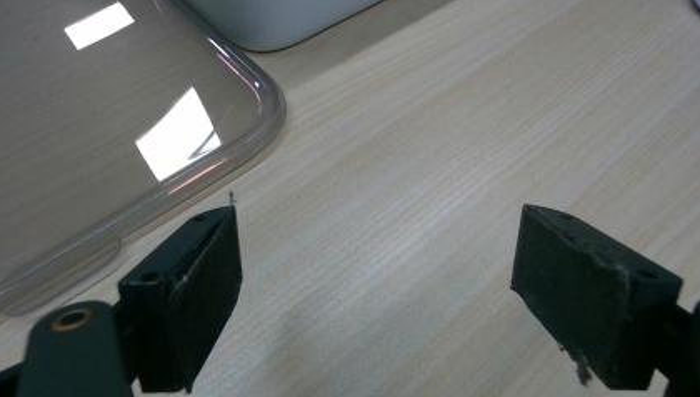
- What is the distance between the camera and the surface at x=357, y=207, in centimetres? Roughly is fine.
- 15 centimetres
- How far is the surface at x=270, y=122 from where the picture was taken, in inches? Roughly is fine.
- 7 inches
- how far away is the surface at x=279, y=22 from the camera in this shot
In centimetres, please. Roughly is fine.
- 19 centimetres
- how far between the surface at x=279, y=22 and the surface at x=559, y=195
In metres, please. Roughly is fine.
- 0.16 metres
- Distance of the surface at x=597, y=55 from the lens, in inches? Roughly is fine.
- 8 inches
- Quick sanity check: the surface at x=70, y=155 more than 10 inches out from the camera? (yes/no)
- No
